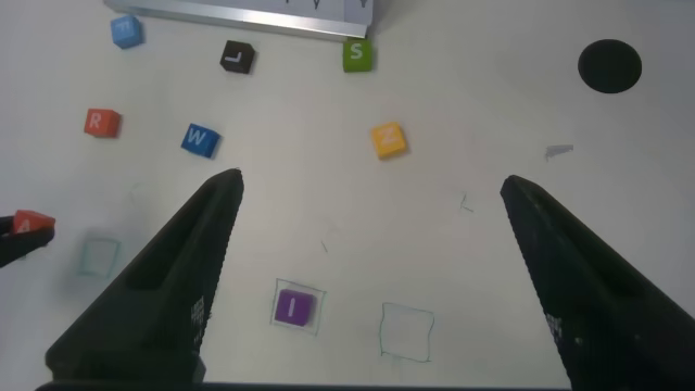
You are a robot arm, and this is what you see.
Query: What depth does the camera see the surface at column 356, row 42 at?
Result: 37.3 cm
Query: Tell me if the surface at column 141, row 125 is beyond 30 cm from the camera. True or false?
Result: true
Query: What's the z-distance of the surface at column 373, row 58 from the camera?
Result: 38.6 cm
Query: Find out if the surface at column 377, row 19 is farther than 90 cm from the camera
True or false?
Result: false
Query: please estimate depth for the surface at column 542, row 154
Result: 35.0 cm
